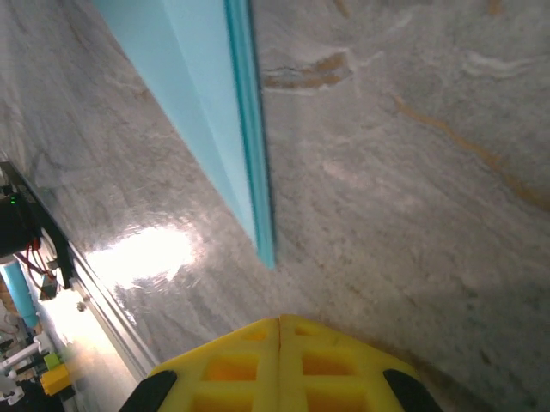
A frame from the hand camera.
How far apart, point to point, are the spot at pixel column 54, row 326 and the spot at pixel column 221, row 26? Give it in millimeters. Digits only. 702
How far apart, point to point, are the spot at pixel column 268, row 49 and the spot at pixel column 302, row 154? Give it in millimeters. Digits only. 26
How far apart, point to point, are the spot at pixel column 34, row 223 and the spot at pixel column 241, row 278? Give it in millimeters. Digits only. 352
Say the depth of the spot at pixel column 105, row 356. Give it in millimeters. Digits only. 352
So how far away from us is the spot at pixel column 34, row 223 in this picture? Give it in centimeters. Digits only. 36.2
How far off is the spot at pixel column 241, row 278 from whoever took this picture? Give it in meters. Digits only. 0.116
